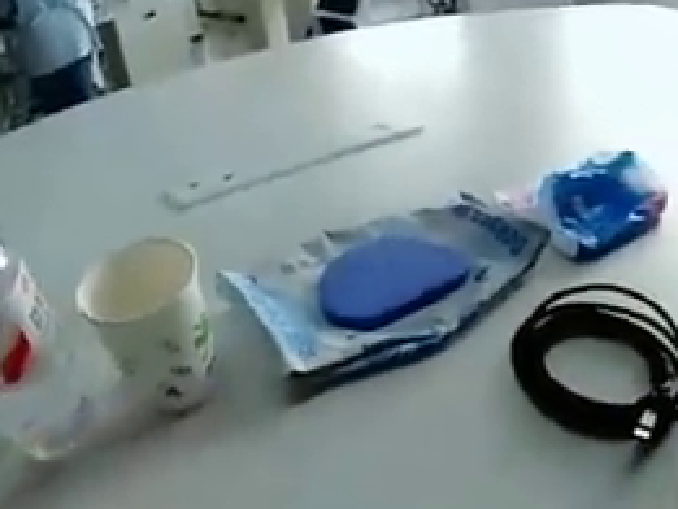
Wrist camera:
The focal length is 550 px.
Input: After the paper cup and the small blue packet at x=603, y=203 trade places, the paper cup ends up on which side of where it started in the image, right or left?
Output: right
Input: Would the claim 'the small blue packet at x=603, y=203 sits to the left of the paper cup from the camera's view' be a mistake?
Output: yes
